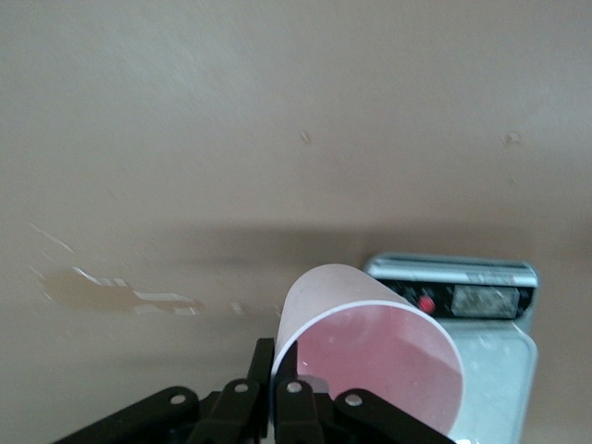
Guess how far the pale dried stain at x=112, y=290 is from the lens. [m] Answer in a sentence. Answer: I'd say 0.263 m.
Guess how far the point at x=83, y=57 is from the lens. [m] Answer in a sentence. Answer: I'd say 0.229 m.
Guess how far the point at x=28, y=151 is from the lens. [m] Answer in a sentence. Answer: I'd say 0.236 m.
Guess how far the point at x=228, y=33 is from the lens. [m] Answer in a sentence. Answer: I'd say 0.236 m.
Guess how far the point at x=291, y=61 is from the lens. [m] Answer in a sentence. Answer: I'd say 0.245 m.
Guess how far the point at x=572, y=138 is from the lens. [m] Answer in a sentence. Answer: I'd say 0.281 m.
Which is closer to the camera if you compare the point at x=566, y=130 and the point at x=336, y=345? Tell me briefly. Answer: The point at x=336, y=345, by the look of it.
